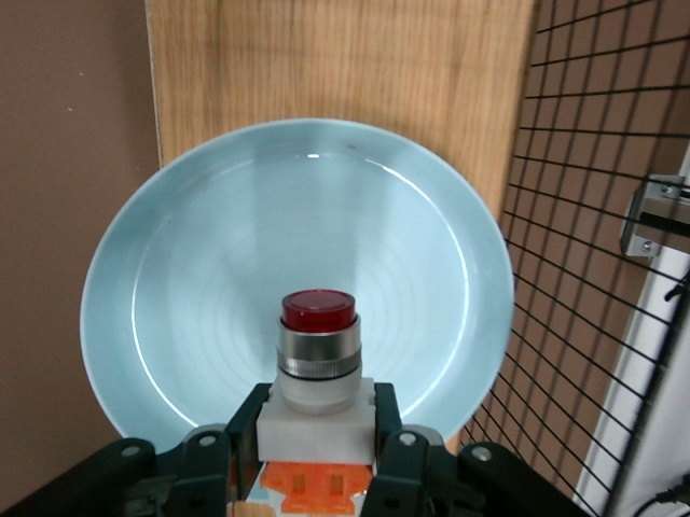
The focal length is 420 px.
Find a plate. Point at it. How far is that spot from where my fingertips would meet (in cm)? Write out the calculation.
Where the fingertips would meet: at (322, 420), depth ≈ 16.4 cm
Plate: at (278, 209), depth ≈ 17.5 cm
Ahead = object depth - fingertip depth = 17.5 - 16.4 = 1.1 cm
Right of the fingertips ≈ -1.9 cm
Down from the fingertips ≈ -8.5 cm
Total distance = √(ahead² + right² + down²) = √(1.1² + (-1.9)² + (-8.5)²) = 8.8 cm
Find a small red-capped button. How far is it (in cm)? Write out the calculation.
Location: (313, 311)
Edge pixels: (283, 311), (354, 311)
Apparent size = 354 - 283 = 71 px
Real size ≈ 2.3 cm
Distance from the camera = focal length × real size / apparent size = 420 × 2.3 / 71 = 13.6 cm
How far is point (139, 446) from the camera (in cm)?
10.9
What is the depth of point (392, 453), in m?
0.109
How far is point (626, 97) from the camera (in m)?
0.362
